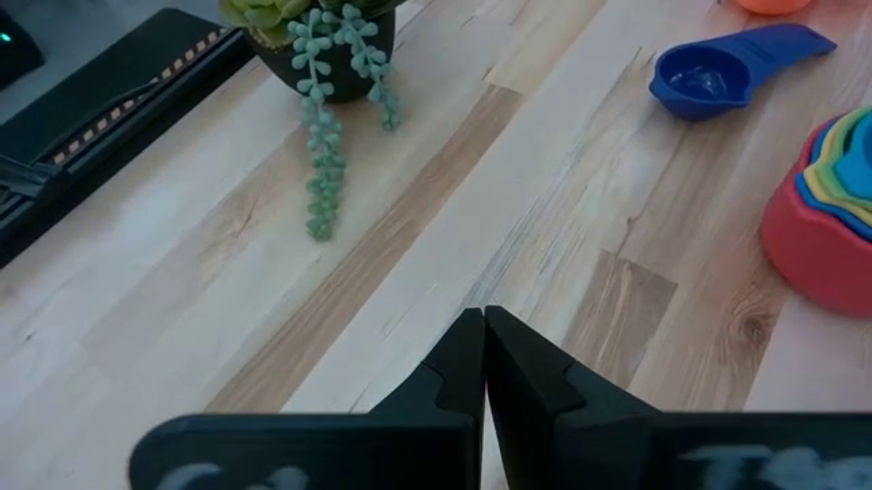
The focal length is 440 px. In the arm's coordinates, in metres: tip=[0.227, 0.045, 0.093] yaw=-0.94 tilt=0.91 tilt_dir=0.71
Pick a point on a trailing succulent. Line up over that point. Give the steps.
Trailing succulent: pixel (324, 29)
Where the gripper would land: (488, 416)
Gap right in the picture ~ -0.084 m
Gap up in the picture ~ 0.209 m
Picture right, in the arm's axes = (cos(yaw), sin(yaw)) = (cos(-0.94), sin(-0.94)) = (0.590, -0.808)
Picture up, in the arm's axes = (-sin(yaw), cos(yaw)) = (0.808, 0.590)
Move = gap right * picture right + gap up * picture up = -0.084 * (0.590, -0.808) + 0.209 * (0.808, 0.590) = (0.119, 0.191) m
New position = tip + move = (0.227, 0.045) + (0.119, 0.191) = (0.346, 0.236) m
Distance to move = sqrt(0.119**2 + 0.191**2) = 0.225 m
Already lined up (within 0.02 m)? 0.225 >= 0.02, so no
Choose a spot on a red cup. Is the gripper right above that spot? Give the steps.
Red cup: pixel (815, 251)
Where the gripper would land: (488, 416)
Gap right in the picture ~ 0.139 m
Gap up in the picture ~ 0.053 m
Picture right, in the arm's axes = (cos(yaw), sin(yaw)) = (cos(-0.94), sin(-0.94)) = (0.590, -0.808)
Picture up, in the arm's axes = (-sin(yaw), cos(yaw)) = (0.808, 0.590)
Move = gap right * picture right + gap up * picture up = 0.139 * (0.590, -0.808) + 0.053 * (0.808, 0.590) = (0.125, -0.081) m
New position = tip + move = (0.227, 0.045) + (0.125, -0.081) = (0.352, -0.036) m
Distance to move = sqrt(0.125**2 + (-0.081)**2) = 0.149 m
Lined up (within 0.02 m)? 0.149 >= 0.02, so no
